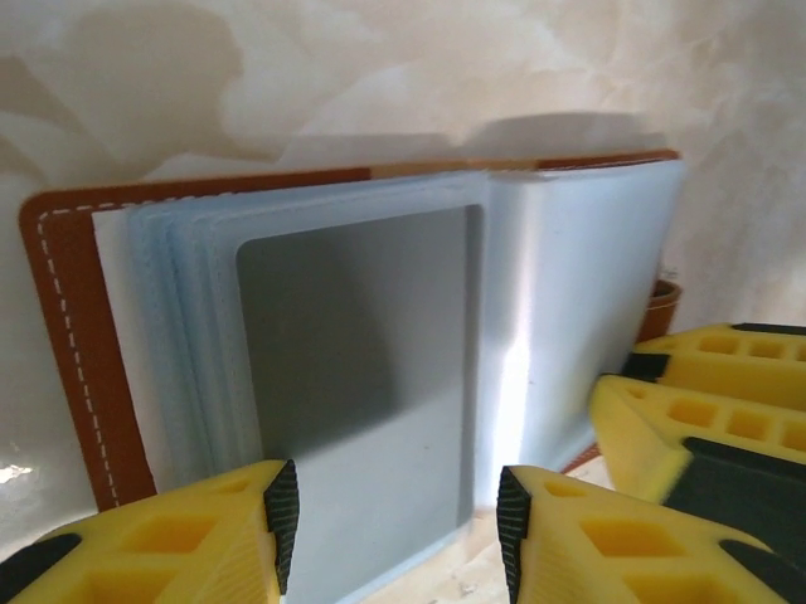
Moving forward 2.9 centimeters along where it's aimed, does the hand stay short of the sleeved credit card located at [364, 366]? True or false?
False.
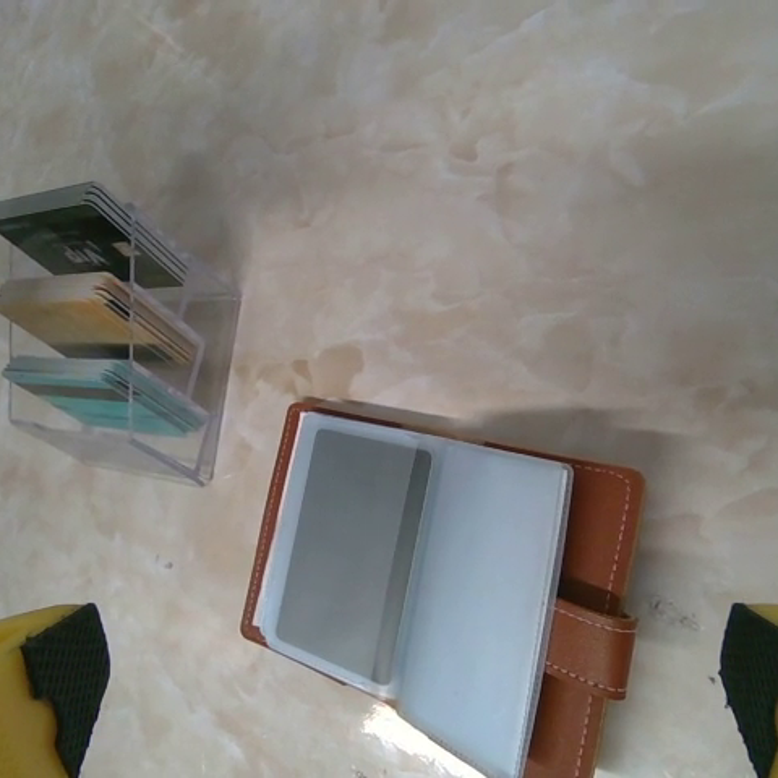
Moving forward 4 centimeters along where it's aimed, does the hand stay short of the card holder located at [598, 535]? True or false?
True.
